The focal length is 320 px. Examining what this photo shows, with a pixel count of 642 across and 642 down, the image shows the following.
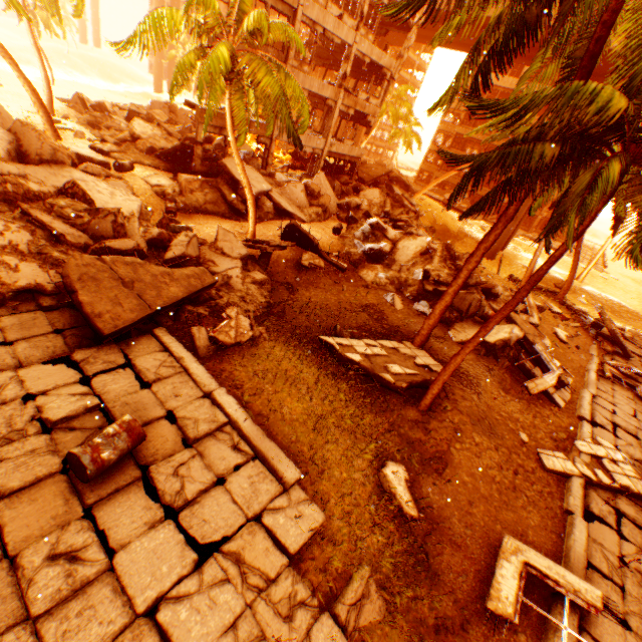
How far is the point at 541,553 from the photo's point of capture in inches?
284

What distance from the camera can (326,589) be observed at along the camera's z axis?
4.83 m

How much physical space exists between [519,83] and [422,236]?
9.98 meters

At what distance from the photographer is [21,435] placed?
5.16 meters

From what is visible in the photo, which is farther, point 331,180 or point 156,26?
point 331,180

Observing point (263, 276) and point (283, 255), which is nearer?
point (263, 276)

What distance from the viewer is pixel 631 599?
22.5 feet

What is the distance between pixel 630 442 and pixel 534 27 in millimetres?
13615

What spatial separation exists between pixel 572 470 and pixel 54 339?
45.8ft

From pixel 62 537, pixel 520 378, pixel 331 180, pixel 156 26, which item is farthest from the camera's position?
pixel 331 180

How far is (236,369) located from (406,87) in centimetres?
4663

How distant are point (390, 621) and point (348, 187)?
25.8 m

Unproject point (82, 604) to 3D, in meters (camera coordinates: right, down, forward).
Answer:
(-2.89, 3.44, 3.90)

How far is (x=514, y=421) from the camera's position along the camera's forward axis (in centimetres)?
1072

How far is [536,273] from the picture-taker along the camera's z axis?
716 cm

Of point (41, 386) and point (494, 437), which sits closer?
point (41, 386)

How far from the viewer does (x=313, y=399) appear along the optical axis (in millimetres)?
7871

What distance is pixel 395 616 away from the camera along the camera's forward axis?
5.19 meters

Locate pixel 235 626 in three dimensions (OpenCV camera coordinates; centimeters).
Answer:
(-111, 394, 414)

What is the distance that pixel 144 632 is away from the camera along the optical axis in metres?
3.85

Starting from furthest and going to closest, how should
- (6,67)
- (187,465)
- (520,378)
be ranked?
(6,67) → (520,378) → (187,465)

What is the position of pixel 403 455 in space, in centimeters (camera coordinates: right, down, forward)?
(206, 335, 798)

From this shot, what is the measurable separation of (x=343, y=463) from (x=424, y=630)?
9.45 feet
